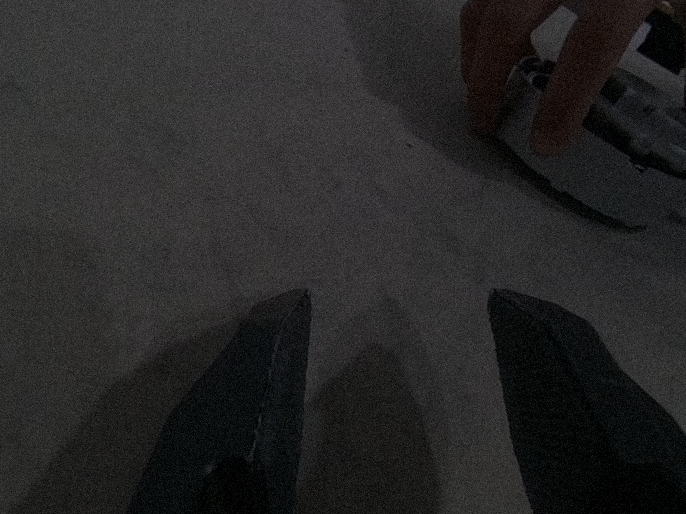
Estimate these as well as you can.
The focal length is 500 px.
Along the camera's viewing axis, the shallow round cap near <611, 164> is 19 cm out.
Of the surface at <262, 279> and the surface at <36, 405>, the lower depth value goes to the surface at <36, 405>.
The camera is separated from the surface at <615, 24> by 17 cm.
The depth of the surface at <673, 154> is 19 cm.
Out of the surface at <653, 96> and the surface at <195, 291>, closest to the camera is the surface at <195, 291>.
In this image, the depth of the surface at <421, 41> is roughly 29 cm.
